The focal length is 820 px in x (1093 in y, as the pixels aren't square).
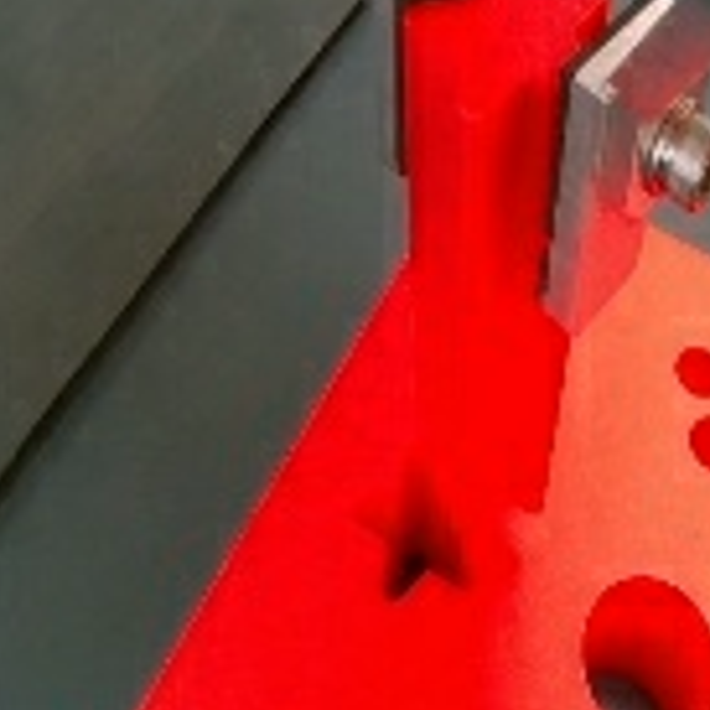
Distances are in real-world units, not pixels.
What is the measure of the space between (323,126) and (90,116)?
102 mm

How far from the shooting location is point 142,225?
0.33m

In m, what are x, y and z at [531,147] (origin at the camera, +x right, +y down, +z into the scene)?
(0.027, -0.024, 0.124)

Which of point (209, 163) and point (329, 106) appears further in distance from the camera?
point (329, 106)

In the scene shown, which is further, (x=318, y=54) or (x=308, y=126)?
(x=318, y=54)

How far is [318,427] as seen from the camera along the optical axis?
238 mm

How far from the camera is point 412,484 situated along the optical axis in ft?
0.77

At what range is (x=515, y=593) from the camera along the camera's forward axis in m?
0.21

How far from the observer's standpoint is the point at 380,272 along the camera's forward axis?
1.085ft

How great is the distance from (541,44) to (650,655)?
15.4cm

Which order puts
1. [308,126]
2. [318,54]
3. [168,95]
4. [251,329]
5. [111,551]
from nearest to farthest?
[111,551] < [251,329] < [168,95] < [308,126] < [318,54]

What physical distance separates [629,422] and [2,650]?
0.657 feet

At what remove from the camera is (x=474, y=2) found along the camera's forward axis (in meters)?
0.13

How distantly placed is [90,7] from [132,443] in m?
0.13

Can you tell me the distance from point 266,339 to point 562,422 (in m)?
0.13

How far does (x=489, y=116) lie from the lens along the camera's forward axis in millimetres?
118

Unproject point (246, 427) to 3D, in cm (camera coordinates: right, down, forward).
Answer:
(-3.9, 2.0, 29.9)

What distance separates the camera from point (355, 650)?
20.5cm

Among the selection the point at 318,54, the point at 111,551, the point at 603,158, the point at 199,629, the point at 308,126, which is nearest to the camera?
the point at 603,158

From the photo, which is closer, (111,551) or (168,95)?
(111,551)

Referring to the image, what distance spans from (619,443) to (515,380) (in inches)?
3.28

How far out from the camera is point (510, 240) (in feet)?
0.44

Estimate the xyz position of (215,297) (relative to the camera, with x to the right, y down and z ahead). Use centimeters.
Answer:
(-5.4, -1.7, 33.0)
